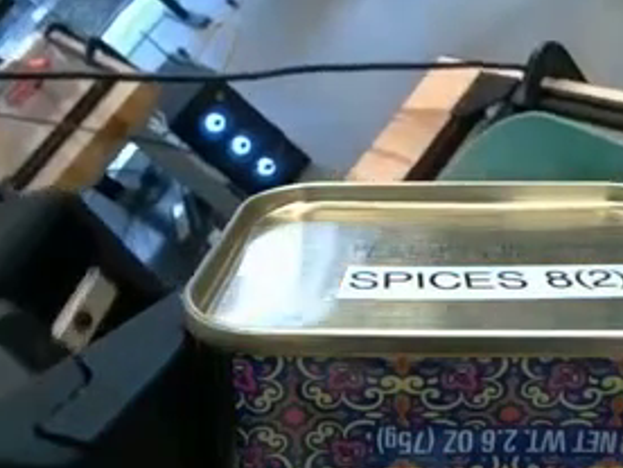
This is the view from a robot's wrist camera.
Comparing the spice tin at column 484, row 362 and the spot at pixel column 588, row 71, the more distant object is the spot at pixel column 588, row 71.
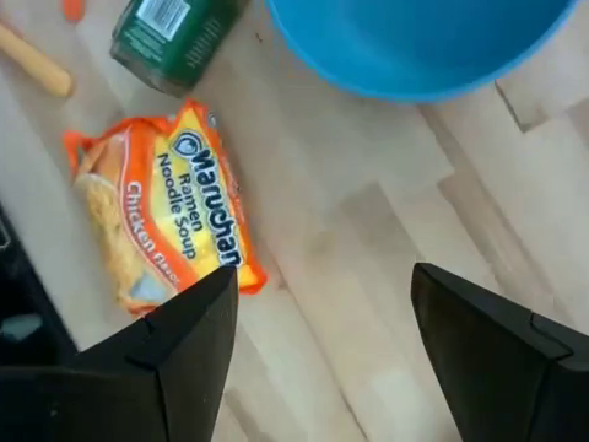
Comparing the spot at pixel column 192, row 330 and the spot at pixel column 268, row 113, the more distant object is the spot at pixel column 268, row 113.
